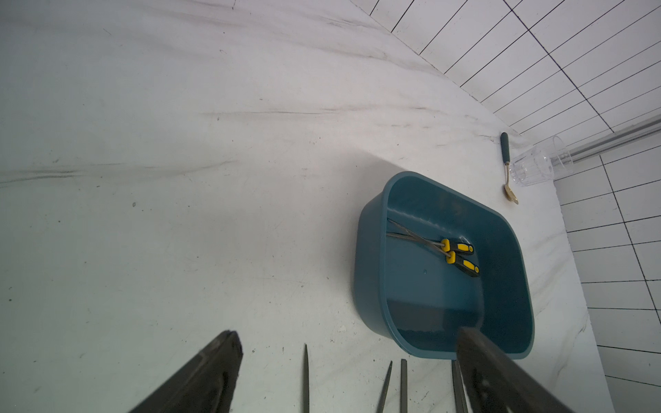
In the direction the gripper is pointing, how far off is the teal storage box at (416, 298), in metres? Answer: 0.145 meters
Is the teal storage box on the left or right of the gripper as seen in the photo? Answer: Right
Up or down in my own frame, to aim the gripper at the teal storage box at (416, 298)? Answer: Down
